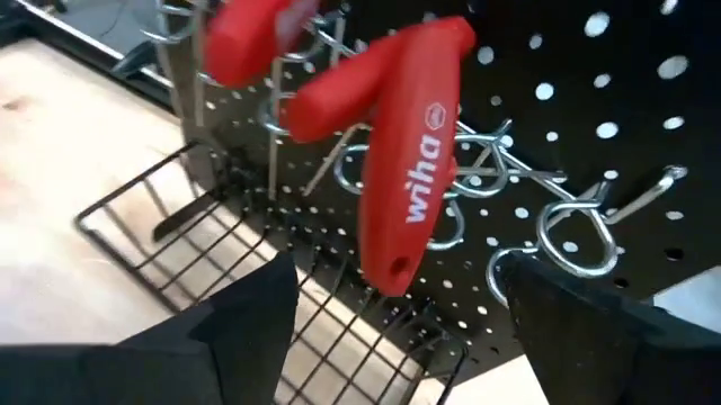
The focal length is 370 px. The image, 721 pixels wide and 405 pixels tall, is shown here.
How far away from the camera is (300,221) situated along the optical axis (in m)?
0.272

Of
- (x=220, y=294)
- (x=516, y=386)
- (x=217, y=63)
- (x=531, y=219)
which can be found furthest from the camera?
(x=516, y=386)

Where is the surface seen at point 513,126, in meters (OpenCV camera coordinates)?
(0.053, -0.028, 0.132)

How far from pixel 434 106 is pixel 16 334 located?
0.337m

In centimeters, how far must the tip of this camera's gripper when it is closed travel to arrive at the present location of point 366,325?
22.5

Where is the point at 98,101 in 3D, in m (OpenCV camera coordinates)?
(-0.296, -0.113, 0.397)

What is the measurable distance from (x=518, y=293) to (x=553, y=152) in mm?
62

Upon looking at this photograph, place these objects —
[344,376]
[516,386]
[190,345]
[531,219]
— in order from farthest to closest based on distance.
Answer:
[516,386]
[344,376]
[531,219]
[190,345]

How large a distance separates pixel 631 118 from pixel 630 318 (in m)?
0.074

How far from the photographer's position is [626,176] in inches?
4.73

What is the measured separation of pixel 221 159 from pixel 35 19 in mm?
359

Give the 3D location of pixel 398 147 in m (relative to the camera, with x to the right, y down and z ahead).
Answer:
(0.009, -0.016, 0.101)

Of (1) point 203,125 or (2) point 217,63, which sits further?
(1) point 203,125

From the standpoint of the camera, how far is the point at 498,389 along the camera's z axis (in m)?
0.330

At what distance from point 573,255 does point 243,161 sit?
8.49 inches

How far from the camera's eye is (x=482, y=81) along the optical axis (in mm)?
127

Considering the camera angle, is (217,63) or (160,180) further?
(160,180)

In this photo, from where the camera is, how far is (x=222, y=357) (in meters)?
0.061

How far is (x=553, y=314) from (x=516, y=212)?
0.082 metres

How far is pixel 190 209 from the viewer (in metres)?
0.335

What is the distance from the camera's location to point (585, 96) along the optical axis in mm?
113

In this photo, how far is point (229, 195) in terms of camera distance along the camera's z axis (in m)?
0.315

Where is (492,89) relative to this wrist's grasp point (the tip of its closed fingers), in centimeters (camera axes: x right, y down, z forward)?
(3.3, -5.9, 1.8)

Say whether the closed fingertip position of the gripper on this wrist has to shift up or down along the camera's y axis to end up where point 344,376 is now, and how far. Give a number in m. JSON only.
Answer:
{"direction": "down", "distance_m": 0.121}

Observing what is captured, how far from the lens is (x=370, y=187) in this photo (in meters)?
0.108

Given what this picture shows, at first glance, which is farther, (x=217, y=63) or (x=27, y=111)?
(x=27, y=111)

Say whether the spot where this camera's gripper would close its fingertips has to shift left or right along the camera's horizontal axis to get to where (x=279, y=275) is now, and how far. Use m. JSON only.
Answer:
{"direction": "left", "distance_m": 0.032}
